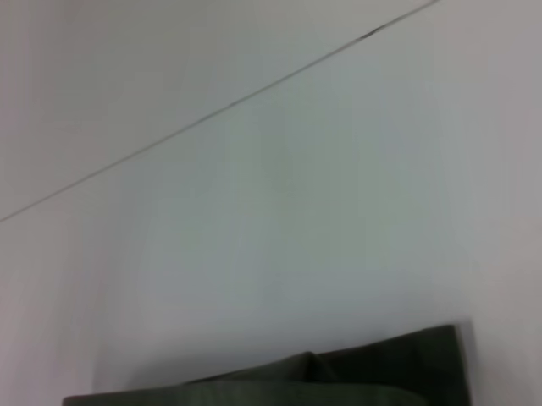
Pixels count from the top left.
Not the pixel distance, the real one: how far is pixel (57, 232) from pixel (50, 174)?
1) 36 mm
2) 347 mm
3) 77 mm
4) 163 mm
3

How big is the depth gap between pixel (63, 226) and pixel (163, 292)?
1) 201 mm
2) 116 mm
2

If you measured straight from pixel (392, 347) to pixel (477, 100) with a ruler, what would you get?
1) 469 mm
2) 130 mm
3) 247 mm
2

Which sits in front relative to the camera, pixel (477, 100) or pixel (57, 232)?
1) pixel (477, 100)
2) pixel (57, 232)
1

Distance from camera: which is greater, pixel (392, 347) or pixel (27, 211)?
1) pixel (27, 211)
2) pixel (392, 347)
1

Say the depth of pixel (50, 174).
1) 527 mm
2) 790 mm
1

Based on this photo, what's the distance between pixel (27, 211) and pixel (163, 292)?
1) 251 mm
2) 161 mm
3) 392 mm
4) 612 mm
1

